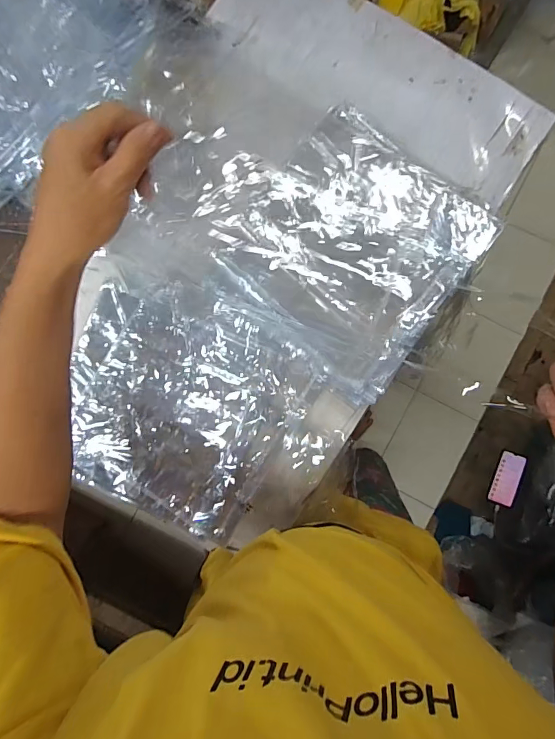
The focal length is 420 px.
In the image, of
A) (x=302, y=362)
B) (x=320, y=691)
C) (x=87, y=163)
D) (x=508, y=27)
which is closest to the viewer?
(x=320, y=691)

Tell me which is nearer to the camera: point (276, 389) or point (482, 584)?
point (276, 389)

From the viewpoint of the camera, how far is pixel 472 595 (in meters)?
1.239

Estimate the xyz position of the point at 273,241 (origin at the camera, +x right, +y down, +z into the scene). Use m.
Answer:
(-0.005, -0.156, 0.515)

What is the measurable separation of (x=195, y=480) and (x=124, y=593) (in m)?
1.110

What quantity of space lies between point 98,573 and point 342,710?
1.315 meters

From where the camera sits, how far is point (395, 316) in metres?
0.500

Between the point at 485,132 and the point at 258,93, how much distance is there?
0.296 metres

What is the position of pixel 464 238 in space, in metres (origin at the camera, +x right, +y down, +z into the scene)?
(0.224, -0.157, 0.503)

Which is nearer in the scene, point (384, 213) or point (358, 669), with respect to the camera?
point (358, 669)

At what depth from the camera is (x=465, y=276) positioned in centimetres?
50.1

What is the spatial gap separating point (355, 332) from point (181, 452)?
0.260 meters

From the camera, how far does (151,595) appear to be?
4.671 feet

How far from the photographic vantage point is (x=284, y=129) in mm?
531

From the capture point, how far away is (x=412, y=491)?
1.315 metres

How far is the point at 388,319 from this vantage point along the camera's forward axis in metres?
0.500

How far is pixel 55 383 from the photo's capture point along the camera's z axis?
1.076ft

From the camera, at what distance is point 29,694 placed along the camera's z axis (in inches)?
9.23

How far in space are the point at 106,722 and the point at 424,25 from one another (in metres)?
1.639

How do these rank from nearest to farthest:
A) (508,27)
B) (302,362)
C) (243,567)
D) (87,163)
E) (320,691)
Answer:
(320,691)
(87,163)
(243,567)
(302,362)
(508,27)

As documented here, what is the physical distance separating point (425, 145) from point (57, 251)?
0.468m

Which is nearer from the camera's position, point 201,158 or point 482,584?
point 201,158

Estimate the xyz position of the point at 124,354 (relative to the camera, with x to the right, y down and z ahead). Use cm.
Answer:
(-19.4, -1.9, 53.2)
